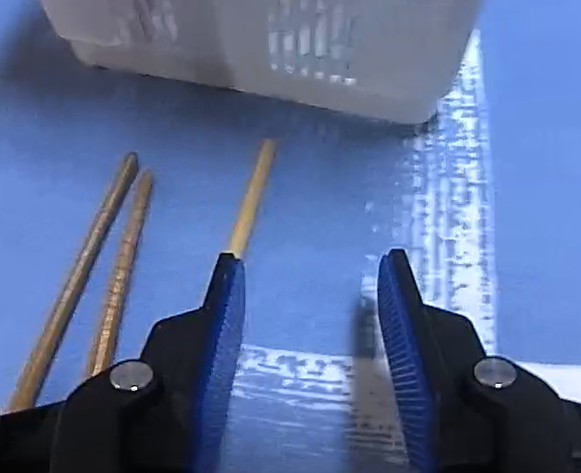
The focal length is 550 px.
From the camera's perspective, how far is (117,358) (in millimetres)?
145

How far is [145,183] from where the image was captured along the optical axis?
162 millimetres

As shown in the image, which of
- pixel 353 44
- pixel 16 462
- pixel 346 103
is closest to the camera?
pixel 16 462

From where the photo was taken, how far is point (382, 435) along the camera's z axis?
0.136 metres

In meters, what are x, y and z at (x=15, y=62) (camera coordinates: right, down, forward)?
(-0.107, -0.063, 0.185)

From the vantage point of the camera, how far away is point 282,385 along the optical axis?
0.465ft

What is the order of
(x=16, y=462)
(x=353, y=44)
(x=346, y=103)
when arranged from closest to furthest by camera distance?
(x=16, y=462) < (x=353, y=44) < (x=346, y=103)

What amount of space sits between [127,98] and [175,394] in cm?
12.3

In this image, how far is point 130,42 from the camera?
160mm

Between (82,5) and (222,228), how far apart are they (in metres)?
0.080

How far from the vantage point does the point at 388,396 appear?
0.139 metres

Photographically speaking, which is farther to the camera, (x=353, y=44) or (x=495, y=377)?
(x=353, y=44)

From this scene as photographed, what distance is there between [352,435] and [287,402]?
0.062ft

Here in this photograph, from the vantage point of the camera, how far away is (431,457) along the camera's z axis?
73mm

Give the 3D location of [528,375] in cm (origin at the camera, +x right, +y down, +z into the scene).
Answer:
(3.8, 2.4, 8.1)

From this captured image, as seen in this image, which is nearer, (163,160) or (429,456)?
(429,456)

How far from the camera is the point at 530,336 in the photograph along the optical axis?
14.2 centimetres

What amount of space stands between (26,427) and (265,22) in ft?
0.366

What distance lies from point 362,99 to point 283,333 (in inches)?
2.81

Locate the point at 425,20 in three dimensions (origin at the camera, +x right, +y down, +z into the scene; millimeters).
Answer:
(32, -51, 121)

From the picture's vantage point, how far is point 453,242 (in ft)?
0.506

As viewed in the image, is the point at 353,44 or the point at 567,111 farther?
the point at 567,111
